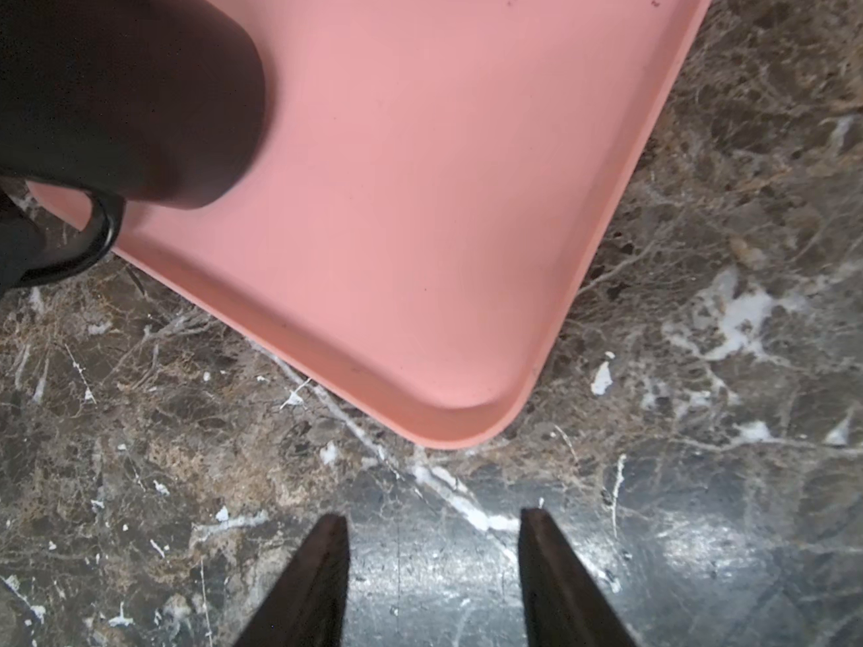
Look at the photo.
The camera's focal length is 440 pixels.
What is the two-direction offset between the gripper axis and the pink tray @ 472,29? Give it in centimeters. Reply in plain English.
The alignment correction needed for the pink tray @ 472,29 in gripper coordinates is 1.7 centimeters to the right and 9.2 centimeters up.
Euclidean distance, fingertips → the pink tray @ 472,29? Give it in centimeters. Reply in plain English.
Straight-line range from the fingertips to the pink tray @ 472,29: 15.9 centimeters.
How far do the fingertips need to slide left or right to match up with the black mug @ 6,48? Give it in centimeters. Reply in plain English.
Seen from the wrist camera, the black mug @ 6,48 is offset from the fingertips by 10.3 centimeters to the left.
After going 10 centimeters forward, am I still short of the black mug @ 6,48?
no
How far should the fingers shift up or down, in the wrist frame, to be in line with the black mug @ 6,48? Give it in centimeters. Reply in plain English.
Relative to where the jaws point in the wrist view, the black mug @ 6,48 is 8.7 centimeters up.
